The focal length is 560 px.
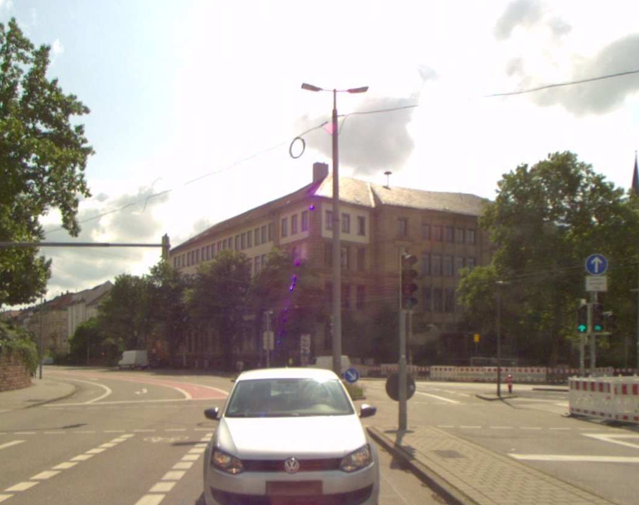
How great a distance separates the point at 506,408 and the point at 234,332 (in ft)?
164

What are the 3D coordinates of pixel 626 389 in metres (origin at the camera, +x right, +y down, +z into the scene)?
(7.06, 3.24, 13.18)

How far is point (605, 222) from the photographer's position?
54060 millimetres

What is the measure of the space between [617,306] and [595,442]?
42.3 meters

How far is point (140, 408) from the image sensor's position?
18777mm

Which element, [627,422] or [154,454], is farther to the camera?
[627,422]

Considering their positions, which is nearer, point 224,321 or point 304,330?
point 304,330

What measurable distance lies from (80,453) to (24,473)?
1.87 m

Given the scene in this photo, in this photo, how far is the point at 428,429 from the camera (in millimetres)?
12519

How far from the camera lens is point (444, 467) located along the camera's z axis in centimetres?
740

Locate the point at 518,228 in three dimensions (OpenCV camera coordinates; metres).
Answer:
(17.41, -1.70, 52.81)

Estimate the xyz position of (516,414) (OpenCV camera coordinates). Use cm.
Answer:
(599, 499, 1699)

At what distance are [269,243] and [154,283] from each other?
18.2m

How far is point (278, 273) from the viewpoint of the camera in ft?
181

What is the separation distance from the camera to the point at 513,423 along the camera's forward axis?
1414 cm

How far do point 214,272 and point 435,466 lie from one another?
60.5 m

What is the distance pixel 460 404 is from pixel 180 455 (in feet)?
44.4

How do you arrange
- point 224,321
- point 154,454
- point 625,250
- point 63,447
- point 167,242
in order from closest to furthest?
point 154,454, point 63,447, point 167,242, point 625,250, point 224,321

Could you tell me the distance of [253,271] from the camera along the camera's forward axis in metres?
67.7

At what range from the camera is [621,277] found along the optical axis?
166 ft

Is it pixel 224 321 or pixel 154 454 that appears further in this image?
pixel 224 321

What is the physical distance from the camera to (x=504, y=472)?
280 inches

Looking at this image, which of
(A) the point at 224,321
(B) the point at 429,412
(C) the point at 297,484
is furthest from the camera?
(A) the point at 224,321
